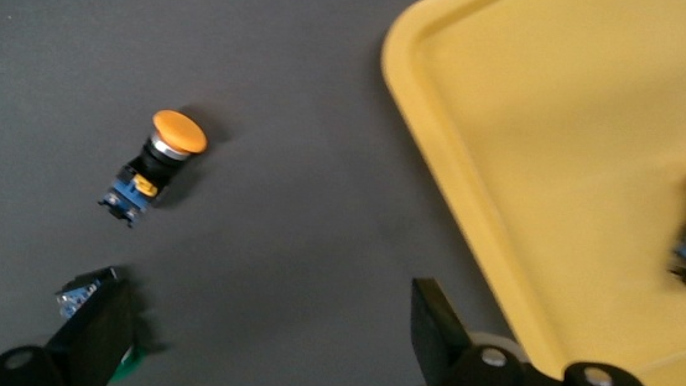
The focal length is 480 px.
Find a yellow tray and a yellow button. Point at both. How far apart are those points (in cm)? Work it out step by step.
Yellow tray: pixel (535, 74), depth: about 30.5 cm
Yellow button: pixel (181, 134), depth: about 31.7 cm
Difference across the image: about 23.2 cm
Depth difference = 31.7 - 30.5 = 1.2 cm
Distance = sqrt(difference across the image^2 + depth difference^2) = sqrt(23.2^2 + 1.2^2) = 23.2 cm
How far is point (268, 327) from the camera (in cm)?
37.0
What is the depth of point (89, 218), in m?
0.366
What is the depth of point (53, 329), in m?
0.393
